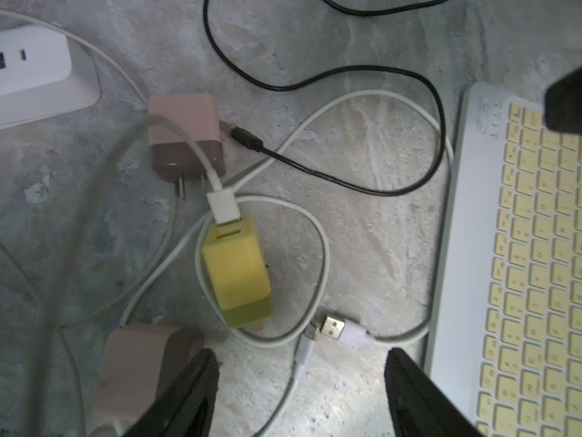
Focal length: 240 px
Question: How much greater is the camera distance to the point at (170,261) than to the yellow charger at (236,272)?
Answer: 3.4 cm

Question: Report the depth value at the point at (318,87).
Answer: 19.2 cm

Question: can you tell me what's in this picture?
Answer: a few charger-like blocks, including a yellow one and a pinkish one, lie among white and black cables on a mottled gray surface, with a white keyboard with cream keys on the right and part of a white power strip at the top left.

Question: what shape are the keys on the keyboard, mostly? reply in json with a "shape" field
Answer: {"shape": "rounded square"}

Question: Please tell me whether the point at (374,131) or the point at (228,294) is farther from the camera.
Answer: The point at (374,131)

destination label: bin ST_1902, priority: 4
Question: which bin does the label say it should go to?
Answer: it should go to bin ST_1902.

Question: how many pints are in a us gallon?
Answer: 8 pints

Question: How much distance separates the camera from the point at (338,203)?
Answer: 17.6 cm

